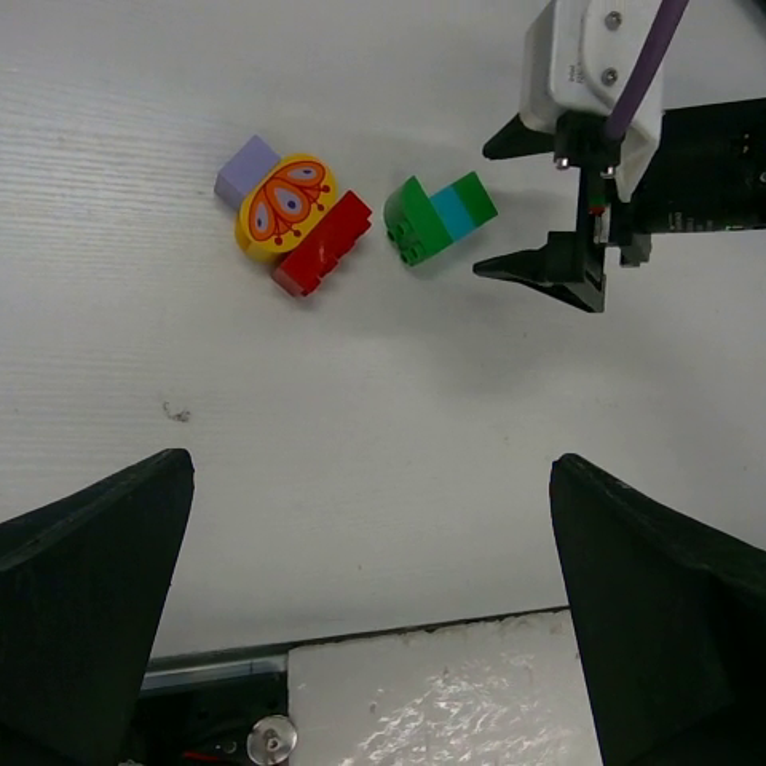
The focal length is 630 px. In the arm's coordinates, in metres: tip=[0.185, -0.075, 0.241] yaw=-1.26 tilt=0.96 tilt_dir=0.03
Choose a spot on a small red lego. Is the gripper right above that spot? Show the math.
Small red lego: at (343, 224)
Going straight down, the gripper lands at: (238, 430)
Gap right in the image ≈ 0.054 m
Gap up in the image ≈ 0.118 m
Image right, in the arm's axes = (cos(yaw), sin(yaw)) = (cos(-1.26), sin(-1.26)) = (0.306, -0.952)
Image up, in the arm's axes = (-sin(yaw), cos(yaw)) = (0.952, 0.306)
Move = gap right × image right + gap up × image up = 0.054 × (0.306, -0.952) + 0.118 × (0.952, 0.306) = (0.129, -0.015) m
Target = tip + move = (0.185, -0.075) + (0.129, -0.015) = (0.314, -0.090) m
Distance to move = √(0.129² + (-0.015)²) = 0.130 m
Lined up (within 0.02 m)? 0.130 ≥ 0.02, so no
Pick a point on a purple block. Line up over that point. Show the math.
Purple block: at (252, 163)
Going straight down, the gripper lands at: (238, 430)
Gap right in the image ≈ 0.002 m
Gap up in the image ≈ 0.146 m
Image right, in the arm's axes = (cos(yaw), sin(yaw)) = (cos(-1.26), sin(-1.26)) = (0.306, -0.952)
Image up, in the arm's axes = (-sin(yaw), cos(yaw)) = (0.952, 0.306)
Move = gap right × image right + gap up × image up = 0.002 × (0.306, -0.952) + 0.146 × (0.952, 0.306) = (0.140, 0.043) m
Target = tip + move = (0.185, -0.075) + (0.140, 0.043) = (0.325, -0.032) m
Distance to move = √(0.140² + 0.043²) = 0.146 m
Already lined up (within 0.02 m)? 0.146 ≥ 0.02, so no
